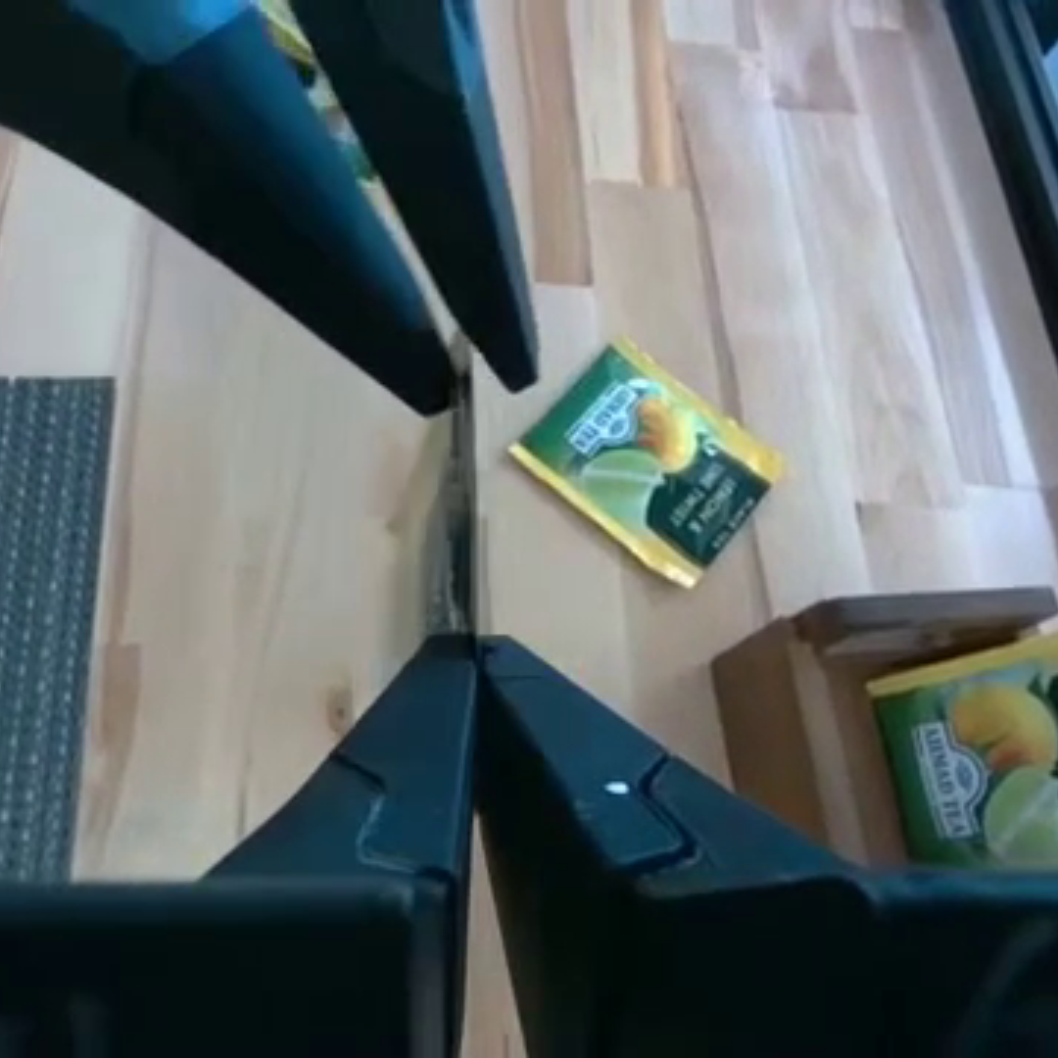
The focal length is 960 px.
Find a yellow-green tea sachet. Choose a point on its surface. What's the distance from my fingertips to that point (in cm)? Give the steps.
Where the fingertips would meet: at (491, 690), depth ≈ 10.9 cm
Yellow-green tea sachet: at (633, 451), depth ≈ 33.0 cm
Forward = object depth − fingertip depth = 33.0 − 10.9 = 22.1 cm
Right of the fingertips ≈ 7.0 cm
Down from the fingertips ≈ -4.5 cm
Distance = √(forward² + right² + down²) = √(22.1² + 7.0² + (-4.5)²) = 23.6 cm
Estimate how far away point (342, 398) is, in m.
0.33
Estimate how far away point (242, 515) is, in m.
0.31
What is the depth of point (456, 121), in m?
0.10
